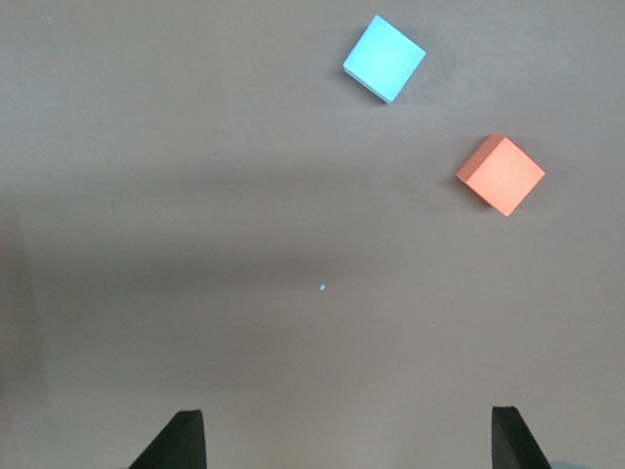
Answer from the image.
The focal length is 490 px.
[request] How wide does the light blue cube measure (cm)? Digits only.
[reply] 6.0
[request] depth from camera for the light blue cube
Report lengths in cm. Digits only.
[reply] 48.1
